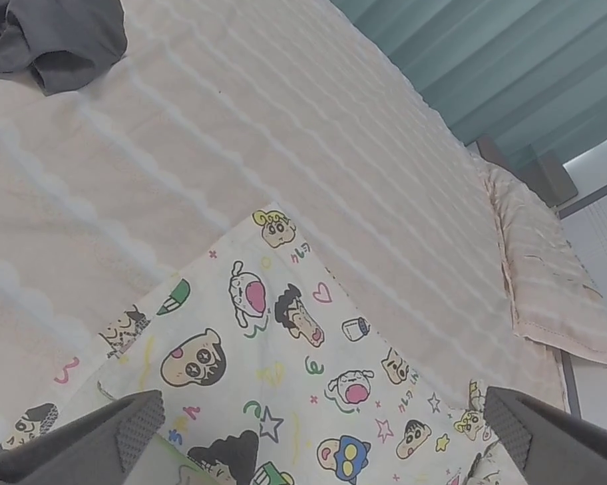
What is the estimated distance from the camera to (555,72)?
109.5 centimetres

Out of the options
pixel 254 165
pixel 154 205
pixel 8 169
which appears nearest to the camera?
pixel 8 169

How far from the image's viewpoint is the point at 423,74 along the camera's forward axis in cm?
126.6

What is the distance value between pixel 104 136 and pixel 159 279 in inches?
5.40

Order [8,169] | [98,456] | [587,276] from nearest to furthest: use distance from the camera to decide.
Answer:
[98,456]
[8,169]
[587,276]

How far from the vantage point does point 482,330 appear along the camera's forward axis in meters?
0.555

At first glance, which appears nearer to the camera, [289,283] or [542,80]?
[289,283]

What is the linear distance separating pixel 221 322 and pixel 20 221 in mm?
163

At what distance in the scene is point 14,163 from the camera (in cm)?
20.8

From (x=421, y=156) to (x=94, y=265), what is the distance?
2.343 ft

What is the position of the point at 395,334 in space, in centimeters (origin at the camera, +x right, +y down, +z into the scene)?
(10.9, 11.2, 39.9)

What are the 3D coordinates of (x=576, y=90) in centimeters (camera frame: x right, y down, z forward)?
(114.5, -63.4, 111.5)

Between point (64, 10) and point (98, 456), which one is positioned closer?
point (98, 456)

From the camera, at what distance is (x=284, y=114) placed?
46.2cm

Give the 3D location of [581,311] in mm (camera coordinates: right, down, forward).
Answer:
(695, 181, 707)

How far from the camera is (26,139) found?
21.9cm

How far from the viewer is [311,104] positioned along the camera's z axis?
0.525 metres

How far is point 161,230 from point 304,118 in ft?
1.000

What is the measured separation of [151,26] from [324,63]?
37.3 centimetres

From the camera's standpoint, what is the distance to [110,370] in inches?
7.89

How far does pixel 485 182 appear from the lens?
1.042m

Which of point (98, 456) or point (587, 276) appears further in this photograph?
point (587, 276)

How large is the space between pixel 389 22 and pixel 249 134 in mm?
1124
